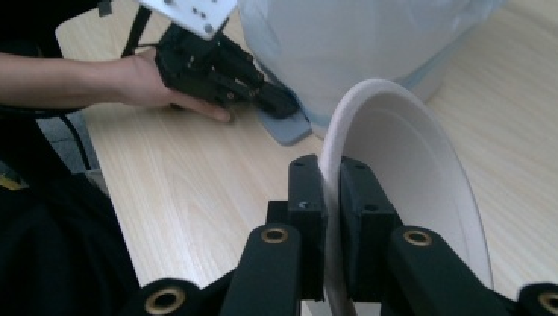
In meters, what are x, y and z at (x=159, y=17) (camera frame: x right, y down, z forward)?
(-0.186, -0.220, 0.523)

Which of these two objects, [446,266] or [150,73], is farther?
[150,73]

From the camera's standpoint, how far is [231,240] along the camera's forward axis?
0.993 feet

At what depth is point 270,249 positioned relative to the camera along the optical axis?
66 mm

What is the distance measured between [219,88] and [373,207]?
0.26 metres

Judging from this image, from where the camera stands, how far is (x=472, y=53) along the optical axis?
37.5 centimetres

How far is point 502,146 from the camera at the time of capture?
30.6 cm

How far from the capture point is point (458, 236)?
7.53 inches

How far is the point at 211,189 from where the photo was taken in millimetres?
336

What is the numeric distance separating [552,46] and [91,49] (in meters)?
0.61

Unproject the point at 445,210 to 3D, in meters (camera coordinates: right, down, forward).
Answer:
(0.103, 0.032, 0.199)

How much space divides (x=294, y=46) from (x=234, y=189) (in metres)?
0.16

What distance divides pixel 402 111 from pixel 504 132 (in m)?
0.20

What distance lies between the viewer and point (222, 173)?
1.129 ft

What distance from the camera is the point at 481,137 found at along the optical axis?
1.033 feet

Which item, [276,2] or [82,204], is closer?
[276,2]

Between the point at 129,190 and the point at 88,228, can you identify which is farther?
the point at 88,228

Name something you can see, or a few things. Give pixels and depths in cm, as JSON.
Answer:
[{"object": "pedal", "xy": [291, 128], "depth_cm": 34.7}, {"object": "plate", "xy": [419, 175], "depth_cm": 20.4}]
